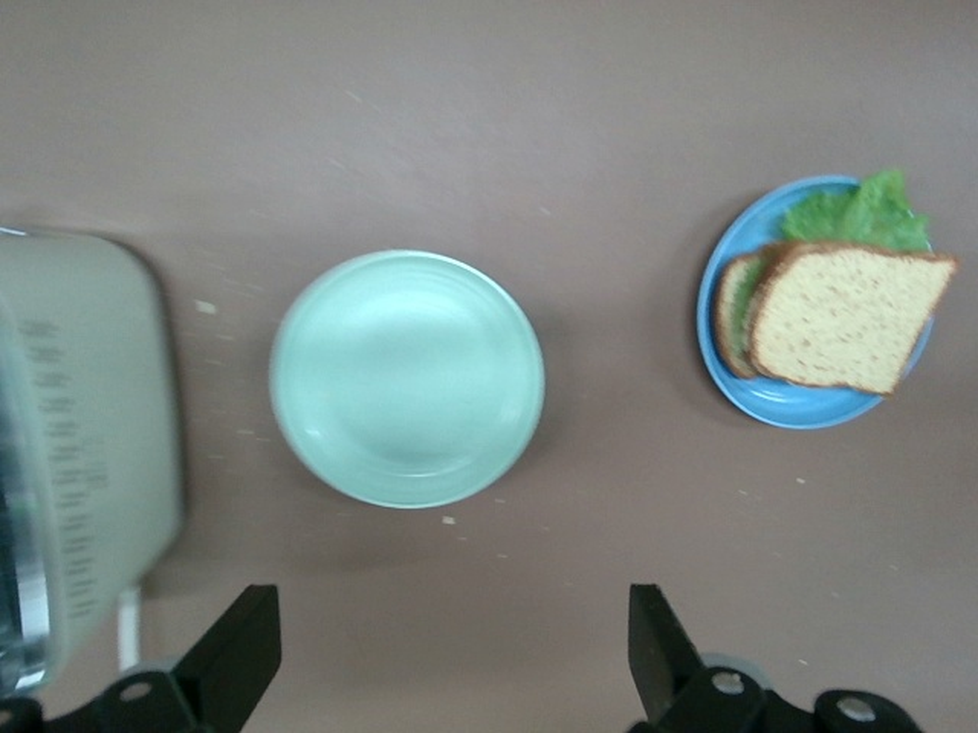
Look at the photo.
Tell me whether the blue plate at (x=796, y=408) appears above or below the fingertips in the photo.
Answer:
above
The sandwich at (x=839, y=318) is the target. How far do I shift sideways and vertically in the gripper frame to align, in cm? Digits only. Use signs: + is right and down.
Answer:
(26.7, -7.9)
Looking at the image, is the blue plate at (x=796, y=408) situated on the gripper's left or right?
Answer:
right
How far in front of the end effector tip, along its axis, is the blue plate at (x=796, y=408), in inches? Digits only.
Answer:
13.2
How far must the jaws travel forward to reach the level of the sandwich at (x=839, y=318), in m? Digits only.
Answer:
0.282
